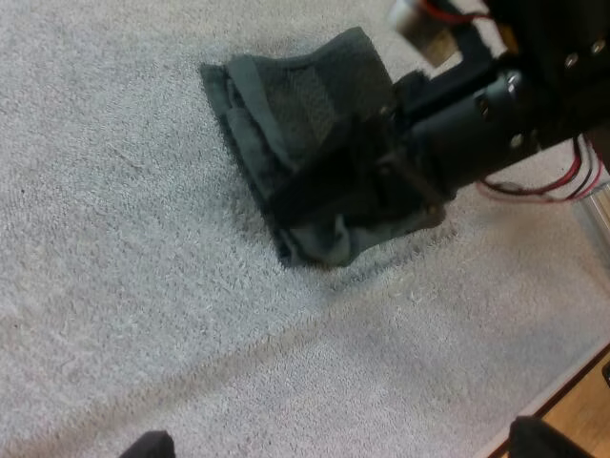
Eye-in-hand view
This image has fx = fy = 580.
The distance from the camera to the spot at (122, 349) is 11.8 inches.
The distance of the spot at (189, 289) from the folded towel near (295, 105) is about 6.0 inches.
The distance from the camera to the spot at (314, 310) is 14.4 inches.
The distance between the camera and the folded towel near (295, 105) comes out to 15.9 inches.
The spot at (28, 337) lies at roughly 11.1 inches from the camera.
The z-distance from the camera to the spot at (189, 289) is 12.9 inches.
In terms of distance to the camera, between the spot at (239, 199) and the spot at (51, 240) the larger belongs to the spot at (239, 199).
